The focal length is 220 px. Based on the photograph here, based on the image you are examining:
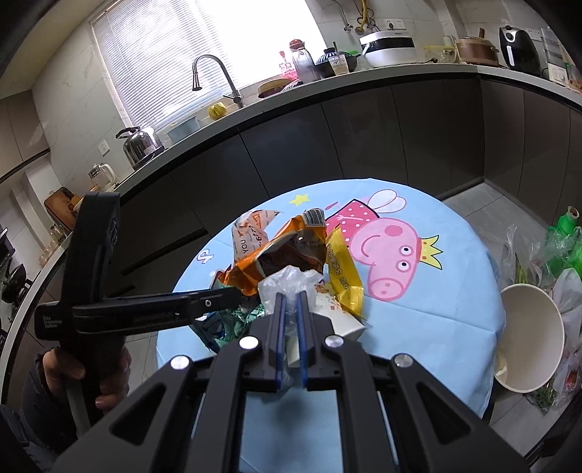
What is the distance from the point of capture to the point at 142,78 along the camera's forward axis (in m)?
0.92

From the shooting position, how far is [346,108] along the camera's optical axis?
30.51 inches

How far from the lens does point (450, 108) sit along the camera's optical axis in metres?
0.78

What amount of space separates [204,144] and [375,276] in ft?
2.64

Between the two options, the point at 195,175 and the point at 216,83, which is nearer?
the point at 195,175

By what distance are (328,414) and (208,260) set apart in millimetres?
383

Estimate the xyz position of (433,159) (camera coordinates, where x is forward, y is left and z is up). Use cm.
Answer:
(95.5, -75.2, 43.6)

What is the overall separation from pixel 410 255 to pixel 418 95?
0.94m

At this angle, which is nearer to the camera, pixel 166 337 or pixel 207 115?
pixel 166 337

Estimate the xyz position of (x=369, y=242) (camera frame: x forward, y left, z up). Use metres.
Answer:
(0.333, -0.119, -0.001)

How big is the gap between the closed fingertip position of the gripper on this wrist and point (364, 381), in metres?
0.08

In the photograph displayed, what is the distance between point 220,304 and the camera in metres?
0.17

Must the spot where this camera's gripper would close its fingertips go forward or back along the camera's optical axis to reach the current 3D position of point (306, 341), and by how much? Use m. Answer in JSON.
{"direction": "back", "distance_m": 0.052}

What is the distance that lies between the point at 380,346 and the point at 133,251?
125.2 centimetres

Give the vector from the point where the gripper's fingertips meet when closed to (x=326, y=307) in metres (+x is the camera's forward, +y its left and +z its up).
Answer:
(0.088, -0.034, -0.030)

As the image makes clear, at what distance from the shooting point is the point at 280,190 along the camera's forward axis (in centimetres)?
95.4

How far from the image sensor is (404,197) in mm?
378

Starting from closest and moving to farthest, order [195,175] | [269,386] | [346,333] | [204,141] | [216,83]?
1. [269,386]
2. [346,333]
3. [204,141]
4. [195,175]
5. [216,83]

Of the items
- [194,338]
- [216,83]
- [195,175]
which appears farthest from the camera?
[216,83]

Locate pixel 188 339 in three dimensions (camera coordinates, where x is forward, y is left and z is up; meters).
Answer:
(0.311, 0.168, -0.158)

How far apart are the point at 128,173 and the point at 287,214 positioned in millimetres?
1410

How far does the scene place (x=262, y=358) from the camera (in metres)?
0.07

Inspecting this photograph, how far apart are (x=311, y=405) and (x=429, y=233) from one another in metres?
0.28

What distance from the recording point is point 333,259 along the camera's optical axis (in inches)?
10.23

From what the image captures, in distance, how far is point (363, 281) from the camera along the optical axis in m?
0.28

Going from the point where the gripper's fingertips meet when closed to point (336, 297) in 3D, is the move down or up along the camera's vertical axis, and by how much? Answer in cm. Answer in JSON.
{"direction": "down", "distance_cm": 2.7}
